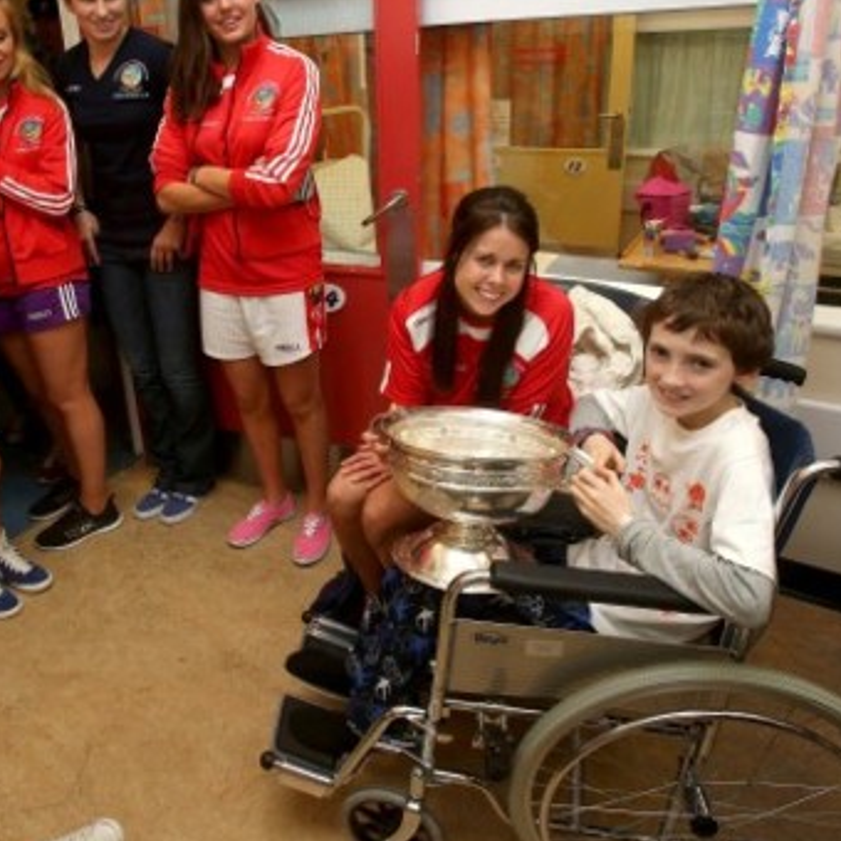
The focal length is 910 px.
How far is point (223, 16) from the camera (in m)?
2.193
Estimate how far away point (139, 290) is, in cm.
271.9
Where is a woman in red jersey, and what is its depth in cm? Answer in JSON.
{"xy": [253, 226], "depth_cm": 234.5}
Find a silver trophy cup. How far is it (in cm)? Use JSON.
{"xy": [468, 481], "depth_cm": 156.6}
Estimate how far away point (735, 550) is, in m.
1.435
